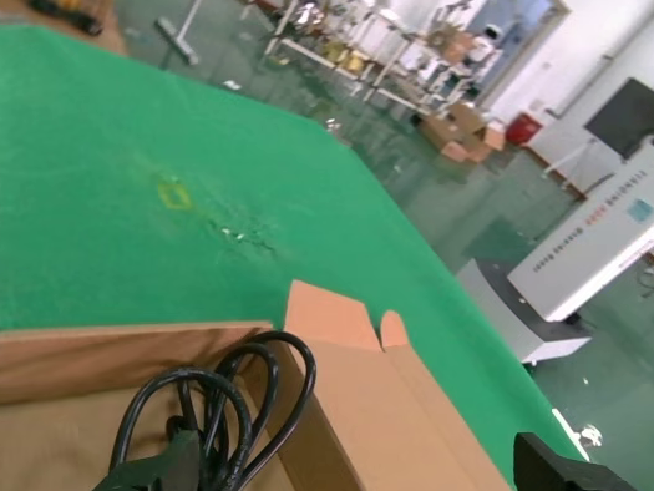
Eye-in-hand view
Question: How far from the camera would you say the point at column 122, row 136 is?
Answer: 51.5 cm.

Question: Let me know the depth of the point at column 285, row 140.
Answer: 75.6 cm.

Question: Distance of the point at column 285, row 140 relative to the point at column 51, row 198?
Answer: 41.7 cm.

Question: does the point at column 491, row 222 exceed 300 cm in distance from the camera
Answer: Yes.

